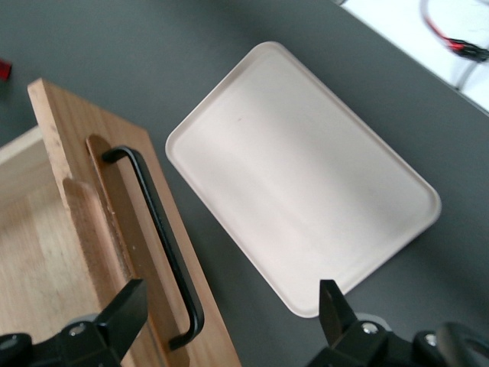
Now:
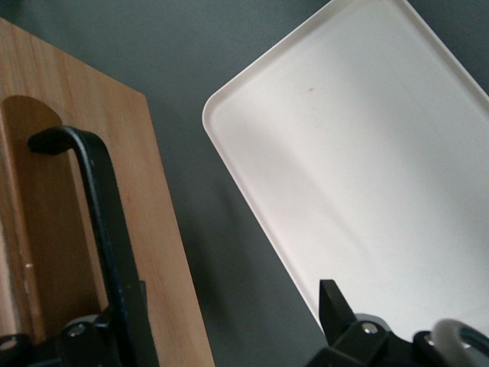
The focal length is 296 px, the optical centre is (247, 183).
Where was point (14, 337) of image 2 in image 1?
on the gripper
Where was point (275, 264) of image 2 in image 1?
[234, 248]
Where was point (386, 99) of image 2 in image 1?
[290, 119]
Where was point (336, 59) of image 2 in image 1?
[253, 97]
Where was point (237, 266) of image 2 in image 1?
[207, 255]
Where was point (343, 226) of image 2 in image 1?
[276, 211]
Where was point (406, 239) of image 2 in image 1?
[319, 212]
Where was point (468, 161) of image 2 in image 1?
[347, 152]
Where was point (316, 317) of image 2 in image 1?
[269, 281]
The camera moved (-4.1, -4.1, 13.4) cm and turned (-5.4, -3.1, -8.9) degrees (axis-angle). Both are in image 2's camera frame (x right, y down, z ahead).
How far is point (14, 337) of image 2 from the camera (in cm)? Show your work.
Same point in image 1: it moves with the camera, so can't triangulate
Depth ≈ 9.2 cm
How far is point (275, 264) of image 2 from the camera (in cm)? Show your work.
Same point in image 1: (234, 248)
Lens distortion: small
Corrected for the turn = (234, 248) rotated by (5.4, 3.1, 8.9) degrees = (242, 218)
Parallax in y = 218 - 264 = -46 px
Pixels from centre = 218 - 183 = 35 px
Depth = (focal length · move down - pixels from centre · move ahead) / parallax = (296 · (-4.1) - 35 · 13.4) / (-46) = (-1213.6 - 469) / (-46) = -1682.6 / (-46) = 36.6 cm
